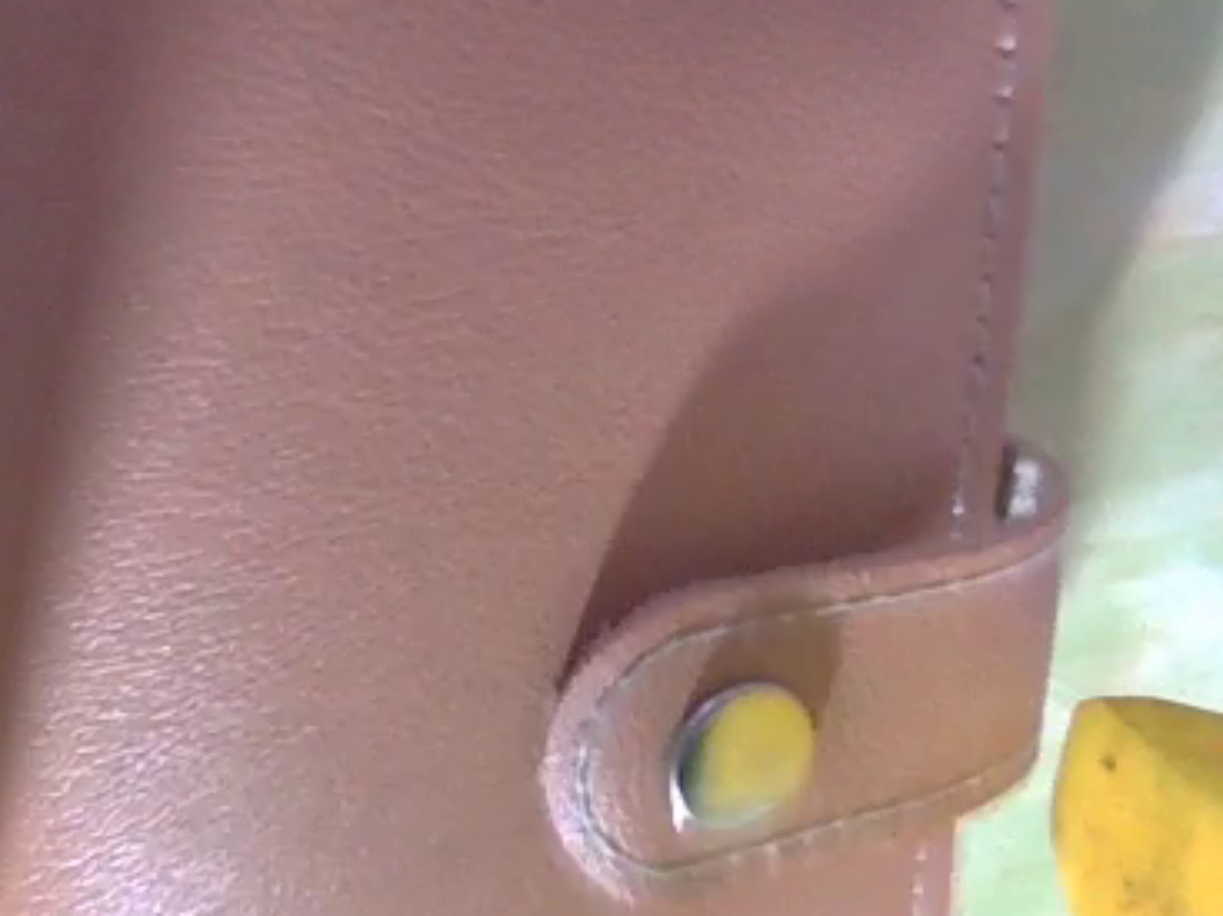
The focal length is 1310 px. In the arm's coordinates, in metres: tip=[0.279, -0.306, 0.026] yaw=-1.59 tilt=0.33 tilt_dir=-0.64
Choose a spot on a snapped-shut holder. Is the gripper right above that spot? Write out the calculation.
Snapped-shut holder: at (408, 404)
Spot straight below the gripper: (524, 681)
Error right in the image ≈ -0.010 m
Error up in the image ≈ 0.028 m
Image right, in the arm's axes = (cos(yaw), sin(yaw)) = (cos(-1.59), sin(-1.59)) = (-0.019, -1.000)
Image up, in the arm's axes = (-sin(yaw), cos(yaw)) = (1.000, -0.019)
Move = error right × image right + error up × image up = -0.010 × (-0.019, -1.000) + 0.028 × (1.000, -0.019) = (0.028, 0.009) m
New position = tip + move = (0.279, -0.306) + (0.028, 0.009) = (0.307, -0.297) m
Length of the move = √(0.028² + 0.009²) = 0.029 m
Lined up (within 0.02 m)? 0.029 ≥ 0.02, so no
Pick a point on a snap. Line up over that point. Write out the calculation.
Snap: at (741, 751)
Spot straight below the gripper: (524, 681)
Error right in the image ≈ 0.011 m
Error up in the image ≈ 0.003 m
Image right, in the arm's axes = (cos(yaw), sin(yaw)) = (cos(-1.59), sin(-1.59)) = (-0.019, -1.000)
Image up, in the arm's axes = (-sin(yaw), cos(yaw)) = (1.000, -0.019)
Move = error right × image right + error up × image up = 0.011 × (-0.019, -1.000) + 0.003 × (1.000, -0.019) = (0.003, -0.011) m
New position = tip + move = (0.279, -0.306) + (0.003, -0.011) = (0.282, -0.317) m
Length of the move = √(0.003² + (-0.011)²) = 0.011 m
Already lined up (within 0.02 m)? 0.011 < 0.02, so yes
